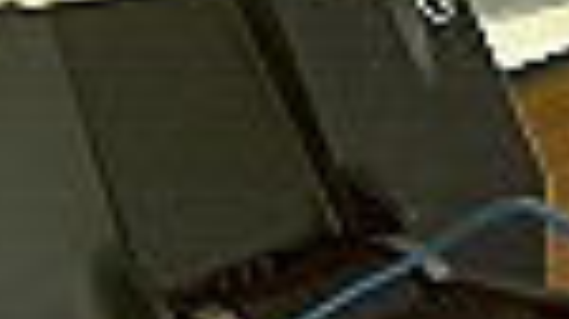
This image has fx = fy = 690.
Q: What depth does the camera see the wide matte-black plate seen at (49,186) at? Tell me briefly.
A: Somewhere near 17.7 inches.
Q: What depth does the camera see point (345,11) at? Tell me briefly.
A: Somewhere near 24.2 inches.
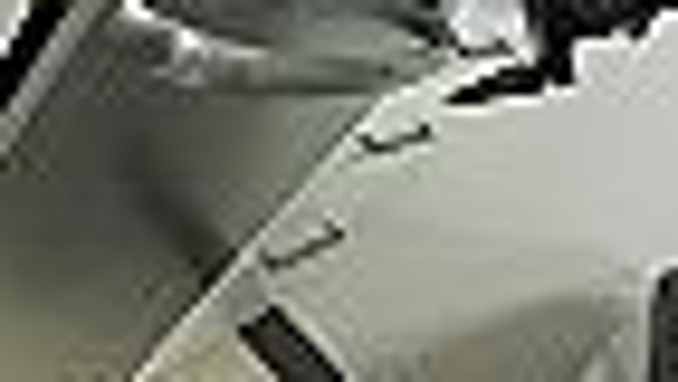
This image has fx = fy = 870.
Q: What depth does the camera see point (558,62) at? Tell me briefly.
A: Somewhere near 29.3 inches.
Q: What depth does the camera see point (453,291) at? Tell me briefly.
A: Somewhere near 60.1 inches.
